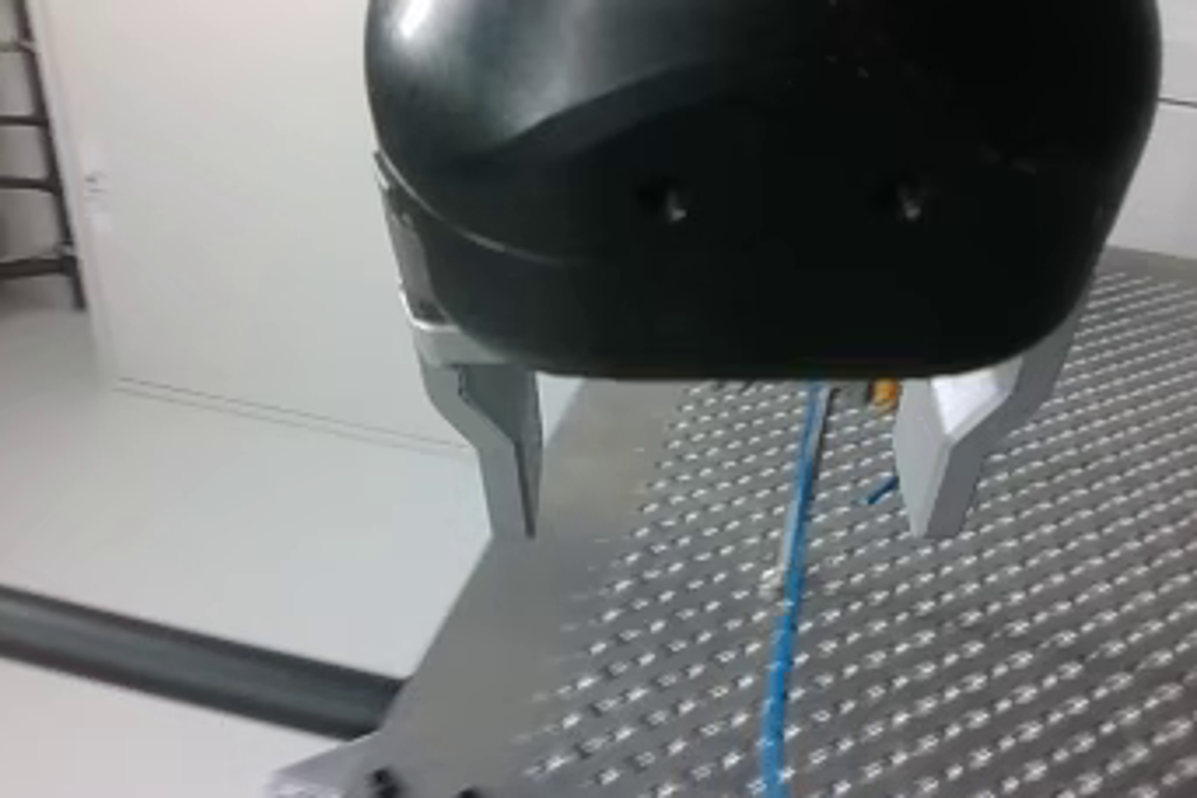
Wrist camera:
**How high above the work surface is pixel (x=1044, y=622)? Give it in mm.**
0

